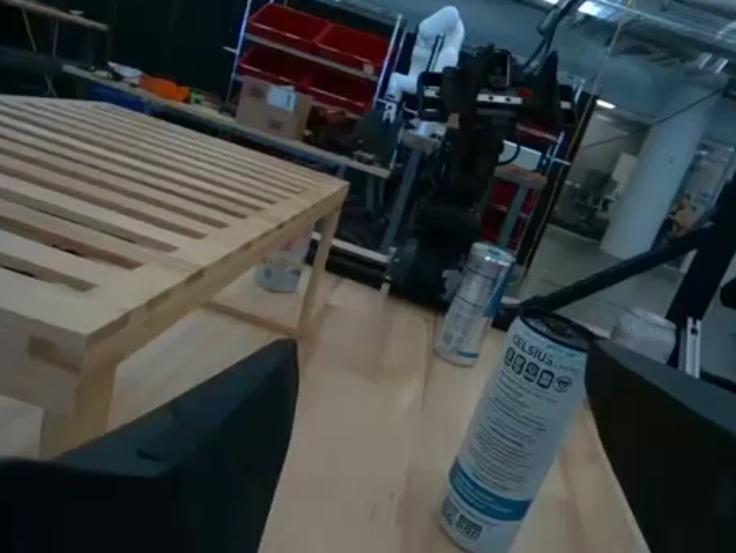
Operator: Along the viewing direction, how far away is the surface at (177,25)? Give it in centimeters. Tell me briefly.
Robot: The range from the camera to the surface at (177,25) is 371.6 cm.
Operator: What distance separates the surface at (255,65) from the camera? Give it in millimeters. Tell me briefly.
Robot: From where the picture was taken, the surface at (255,65) is about 4004 mm away.
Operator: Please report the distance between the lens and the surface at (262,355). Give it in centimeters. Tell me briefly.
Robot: Measured from the camera, the surface at (262,355) is 9.7 cm away.
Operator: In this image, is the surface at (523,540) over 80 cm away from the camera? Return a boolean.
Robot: false
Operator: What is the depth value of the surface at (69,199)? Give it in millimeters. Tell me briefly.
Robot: The surface at (69,199) sits 242 mm from the camera.
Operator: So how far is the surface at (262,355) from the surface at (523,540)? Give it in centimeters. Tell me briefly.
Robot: From the surface at (262,355) to the surface at (523,540) it is 34.4 cm.
